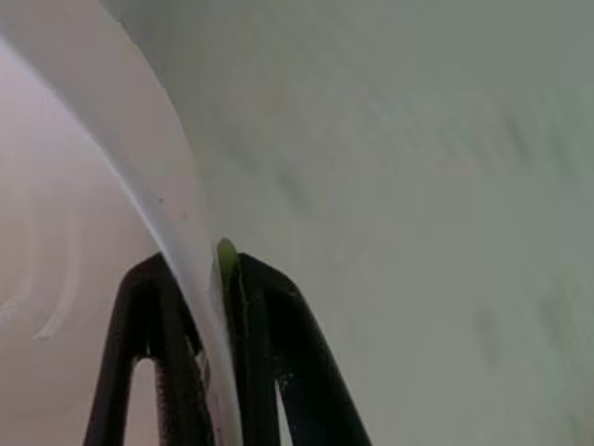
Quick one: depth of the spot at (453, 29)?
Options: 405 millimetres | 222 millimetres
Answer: 405 millimetres
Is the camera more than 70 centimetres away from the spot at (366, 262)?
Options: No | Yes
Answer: No
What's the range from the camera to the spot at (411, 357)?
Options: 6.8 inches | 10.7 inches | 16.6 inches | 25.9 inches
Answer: 16.6 inches
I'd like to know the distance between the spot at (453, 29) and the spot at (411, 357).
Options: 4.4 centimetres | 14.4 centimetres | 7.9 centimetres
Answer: 14.4 centimetres
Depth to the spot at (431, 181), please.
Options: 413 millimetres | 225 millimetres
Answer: 413 millimetres
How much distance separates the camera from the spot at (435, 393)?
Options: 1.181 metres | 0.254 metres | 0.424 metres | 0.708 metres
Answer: 0.424 metres
